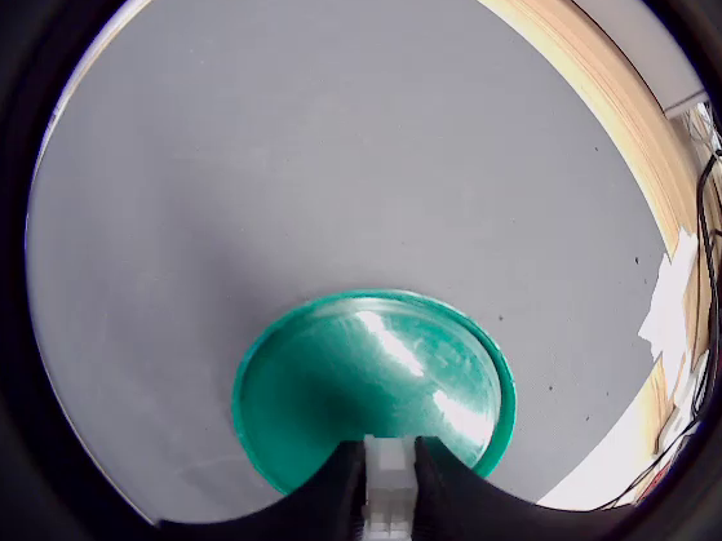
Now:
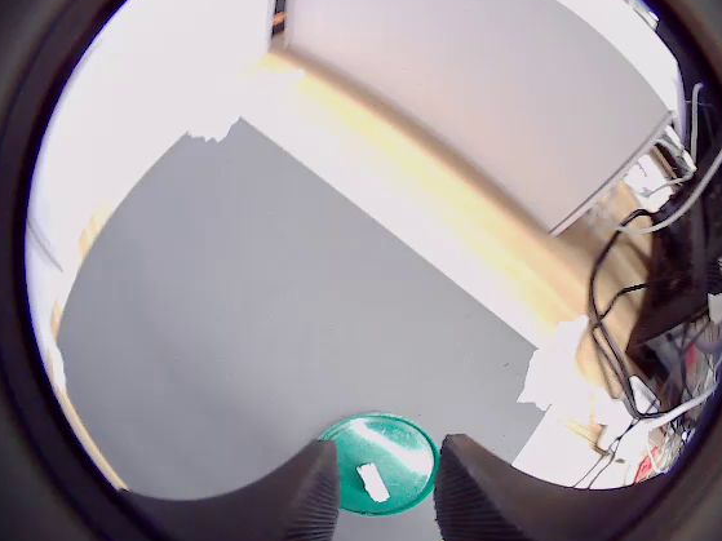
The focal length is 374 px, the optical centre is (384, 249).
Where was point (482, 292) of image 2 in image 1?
[614, 130]
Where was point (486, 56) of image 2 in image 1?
out of view
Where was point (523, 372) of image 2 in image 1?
[651, 285]
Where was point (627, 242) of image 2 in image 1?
[714, 182]
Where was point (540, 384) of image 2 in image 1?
[660, 317]
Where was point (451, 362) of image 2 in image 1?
[573, 221]
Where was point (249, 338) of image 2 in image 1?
[202, 108]
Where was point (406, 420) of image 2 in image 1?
[474, 326]
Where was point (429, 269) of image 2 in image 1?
[544, 63]
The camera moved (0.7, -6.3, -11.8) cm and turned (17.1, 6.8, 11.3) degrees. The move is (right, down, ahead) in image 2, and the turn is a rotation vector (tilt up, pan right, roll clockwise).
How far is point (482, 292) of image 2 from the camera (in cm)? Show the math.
Match in image 1: (614, 130)
Lens distortion: too large to triangulate
Estimated depth ≈ 25.7 cm
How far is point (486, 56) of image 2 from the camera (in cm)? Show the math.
Match in image 1: out of view, so can't triangulate
Estimated depth ≈ 20.3 cm
